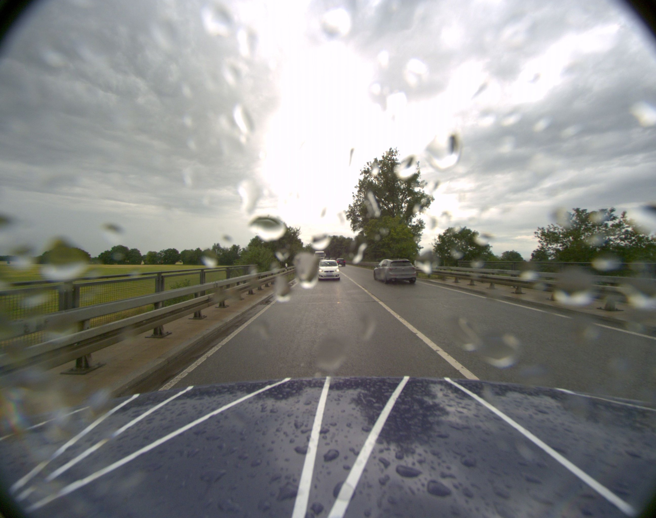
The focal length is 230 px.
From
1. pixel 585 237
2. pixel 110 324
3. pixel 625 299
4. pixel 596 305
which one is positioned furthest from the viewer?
pixel 585 237

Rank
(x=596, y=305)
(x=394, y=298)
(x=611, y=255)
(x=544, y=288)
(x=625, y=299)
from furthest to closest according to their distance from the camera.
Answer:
(x=611, y=255) → (x=394, y=298) → (x=544, y=288) → (x=596, y=305) → (x=625, y=299)

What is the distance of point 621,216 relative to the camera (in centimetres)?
2345

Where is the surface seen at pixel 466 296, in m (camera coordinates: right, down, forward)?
(5.82, 1.46, 9.75)

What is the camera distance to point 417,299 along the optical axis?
923cm

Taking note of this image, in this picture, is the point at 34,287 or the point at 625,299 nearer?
the point at 625,299

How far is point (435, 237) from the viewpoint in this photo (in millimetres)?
58295

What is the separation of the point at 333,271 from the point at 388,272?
4.77 m

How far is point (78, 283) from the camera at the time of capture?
1868 inches

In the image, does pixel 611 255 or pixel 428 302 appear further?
pixel 611 255

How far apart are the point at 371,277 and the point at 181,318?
16.8m

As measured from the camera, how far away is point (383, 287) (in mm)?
13256

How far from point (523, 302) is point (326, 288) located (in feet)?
27.3

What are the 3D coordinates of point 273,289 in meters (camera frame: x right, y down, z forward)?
(-3.00, 1.49, 12.42)

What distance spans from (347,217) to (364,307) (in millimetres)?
55469

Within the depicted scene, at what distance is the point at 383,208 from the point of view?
52619 mm

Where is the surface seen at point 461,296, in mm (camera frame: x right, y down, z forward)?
(5525, 1467, 9621)

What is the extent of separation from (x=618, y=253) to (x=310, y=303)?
105 feet

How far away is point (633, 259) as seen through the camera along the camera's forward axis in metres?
23.0

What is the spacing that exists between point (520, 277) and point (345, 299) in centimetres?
639

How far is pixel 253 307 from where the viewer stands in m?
7.74

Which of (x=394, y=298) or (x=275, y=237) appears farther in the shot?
(x=275, y=237)

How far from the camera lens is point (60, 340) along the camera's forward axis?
2790 mm
